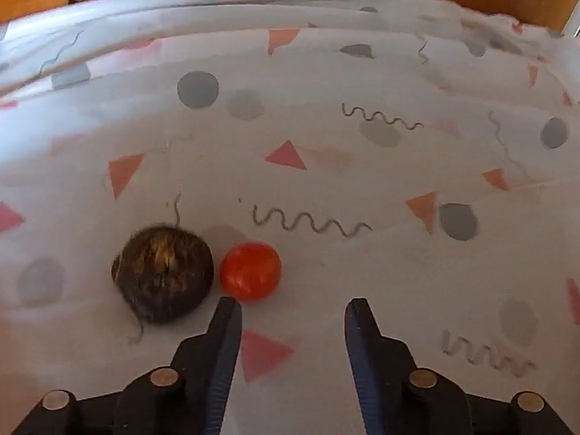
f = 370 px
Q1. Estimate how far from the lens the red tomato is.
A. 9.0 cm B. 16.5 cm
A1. B

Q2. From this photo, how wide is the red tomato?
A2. 2.8 cm

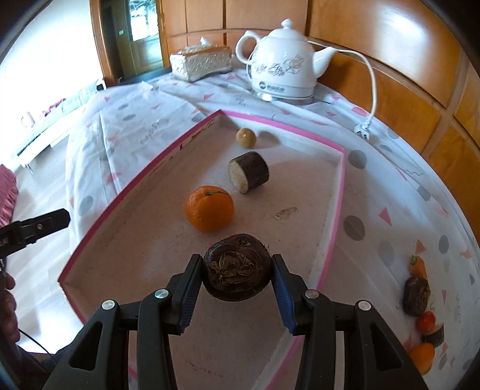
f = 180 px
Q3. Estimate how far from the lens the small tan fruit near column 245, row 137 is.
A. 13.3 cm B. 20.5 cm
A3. B

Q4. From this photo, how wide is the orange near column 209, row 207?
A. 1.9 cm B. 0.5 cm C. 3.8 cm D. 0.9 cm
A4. C

